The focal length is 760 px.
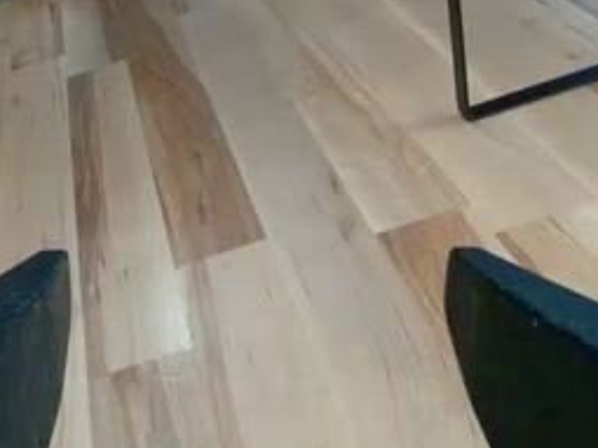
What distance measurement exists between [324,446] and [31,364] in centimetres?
19.3

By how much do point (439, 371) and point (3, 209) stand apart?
0.249 meters

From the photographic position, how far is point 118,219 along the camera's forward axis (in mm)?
381

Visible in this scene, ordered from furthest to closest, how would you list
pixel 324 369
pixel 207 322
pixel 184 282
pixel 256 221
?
pixel 256 221, pixel 184 282, pixel 207 322, pixel 324 369

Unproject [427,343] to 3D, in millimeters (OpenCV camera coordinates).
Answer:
(46, 43, 293)

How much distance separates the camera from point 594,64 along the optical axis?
41.4cm

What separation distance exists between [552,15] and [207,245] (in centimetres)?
25.6

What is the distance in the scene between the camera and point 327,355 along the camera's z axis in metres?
0.296

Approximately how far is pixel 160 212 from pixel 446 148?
0.144m

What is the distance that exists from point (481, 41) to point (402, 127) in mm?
94

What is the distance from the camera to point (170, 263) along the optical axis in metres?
0.350

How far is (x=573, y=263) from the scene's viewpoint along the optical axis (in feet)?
1.023

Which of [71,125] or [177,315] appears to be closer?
[177,315]

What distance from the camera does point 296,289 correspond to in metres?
0.324

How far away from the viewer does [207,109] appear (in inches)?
17.71

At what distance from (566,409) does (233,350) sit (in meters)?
0.228

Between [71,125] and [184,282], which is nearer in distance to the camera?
[184,282]

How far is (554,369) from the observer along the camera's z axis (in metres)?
0.085

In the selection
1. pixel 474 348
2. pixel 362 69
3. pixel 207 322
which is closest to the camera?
pixel 474 348

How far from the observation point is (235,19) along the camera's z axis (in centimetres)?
53.7

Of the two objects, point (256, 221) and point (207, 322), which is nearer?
point (207, 322)

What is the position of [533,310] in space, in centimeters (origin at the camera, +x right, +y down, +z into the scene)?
(2.5, 0.9, 8.9)

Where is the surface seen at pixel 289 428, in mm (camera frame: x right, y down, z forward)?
(-4, 70, 275)
